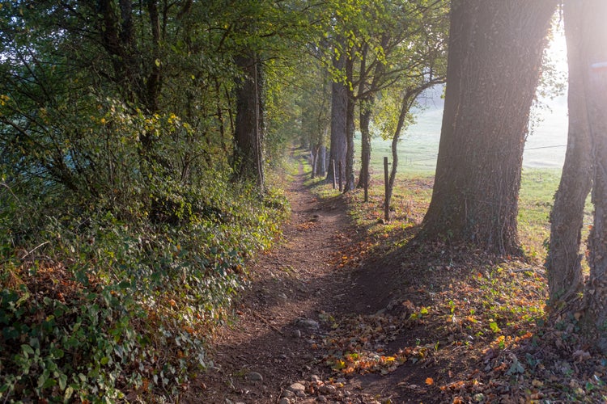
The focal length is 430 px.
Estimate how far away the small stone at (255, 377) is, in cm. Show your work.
Endpoints: (244, 375), (263, 377)
True size ~ 20.3 cm
Size in the image = sqrt((263 - 244)**2 + (377 - 375)**2) = 19 px
Depth = focal length * true size / size in the image = 430 * 20.3 / 19 = 459.4 cm
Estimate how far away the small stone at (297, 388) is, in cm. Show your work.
Endpoints: (289, 385), (304, 391)
True size ~ 17.3 cm
Size in the image = sqrt((304 - 289)**2 + (391 - 385)**2) = 16 px
Depth = focal length * true size / size in the image = 430 * 17.3 / 16 = 464.9 cm
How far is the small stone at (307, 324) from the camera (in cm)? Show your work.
Endpoints: (296, 320), (319, 327)
True size ~ 36.1 cm
Size in the image = sqrt((319 - 296)**2 + (327 - 320)**2) = 24 px
Depth = focal length * true size / size in the image = 430 * 36.1 / 24 = 646.8 cm
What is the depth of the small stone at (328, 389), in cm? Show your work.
Endpoints: (318, 389), (336, 389)
True size ~ 18.9 cm
Size in the image = 336 - 318 = 18 px
Depth = focal length * true size / size in the image = 430 * 18.9 / 18 = 451.5 cm
